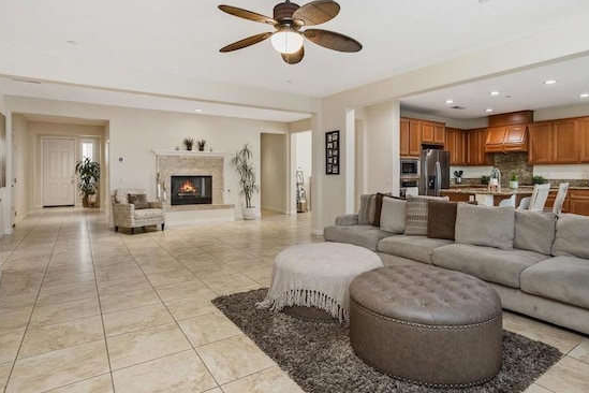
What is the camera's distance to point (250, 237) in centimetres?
636

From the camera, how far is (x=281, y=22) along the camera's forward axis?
8.92 feet

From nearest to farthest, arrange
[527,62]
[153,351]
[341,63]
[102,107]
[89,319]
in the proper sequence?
1. [153,351]
2. [89,319]
3. [527,62]
4. [341,63]
5. [102,107]

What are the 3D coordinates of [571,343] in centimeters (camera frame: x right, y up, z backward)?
(185, -98, -229)

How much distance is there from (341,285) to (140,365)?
1376 millimetres

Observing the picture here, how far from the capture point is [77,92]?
647 cm

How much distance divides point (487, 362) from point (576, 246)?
1.65 metres

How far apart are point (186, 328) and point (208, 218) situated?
599 centimetres

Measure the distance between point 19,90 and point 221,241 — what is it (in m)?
4.48

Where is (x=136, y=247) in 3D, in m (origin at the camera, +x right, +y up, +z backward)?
(-2.46, -0.79, -5.58)

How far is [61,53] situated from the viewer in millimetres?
4244

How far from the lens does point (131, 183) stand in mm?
7950

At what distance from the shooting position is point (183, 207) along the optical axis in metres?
8.17

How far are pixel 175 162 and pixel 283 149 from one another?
309 cm

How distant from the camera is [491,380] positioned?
1.87 meters

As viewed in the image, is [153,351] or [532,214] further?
[532,214]

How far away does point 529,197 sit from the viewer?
19.9 ft

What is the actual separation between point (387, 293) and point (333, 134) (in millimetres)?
4671

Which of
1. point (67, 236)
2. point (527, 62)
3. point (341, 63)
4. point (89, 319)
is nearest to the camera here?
point (89, 319)

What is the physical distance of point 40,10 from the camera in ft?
10.3

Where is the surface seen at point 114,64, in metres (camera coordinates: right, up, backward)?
(-2.36, 1.73, -4.67)

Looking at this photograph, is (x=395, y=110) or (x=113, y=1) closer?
(x=113, y=1)

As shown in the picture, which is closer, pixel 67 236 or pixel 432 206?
pixel 432 206
